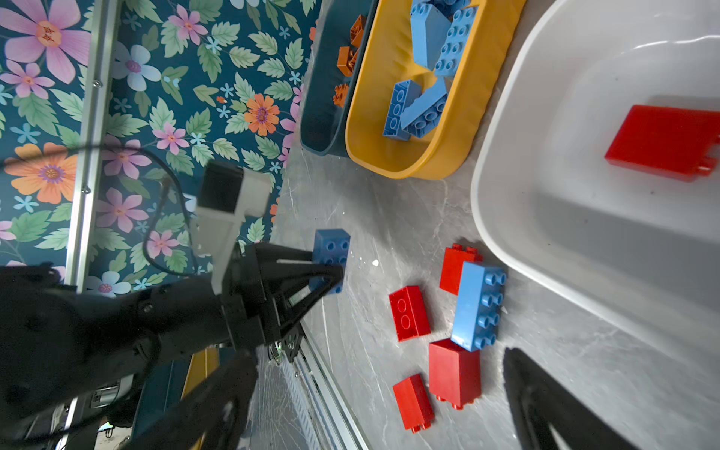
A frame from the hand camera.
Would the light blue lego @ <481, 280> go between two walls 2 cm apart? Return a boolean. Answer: False
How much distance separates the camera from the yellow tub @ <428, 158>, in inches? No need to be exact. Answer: Along the camera's viewing axis, the yellow tub @ <428, 158> is 9 in out.
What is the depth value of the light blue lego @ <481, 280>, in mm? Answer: The estimated depth of the light blue lego @ <481, 280> from the camera is 200 mm.
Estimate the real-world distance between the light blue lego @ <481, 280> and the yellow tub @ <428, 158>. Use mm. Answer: Taking depth into account, the light blue lego @ <481, 280> and the yellow tub @ <428, 158> are 103 mm apart.
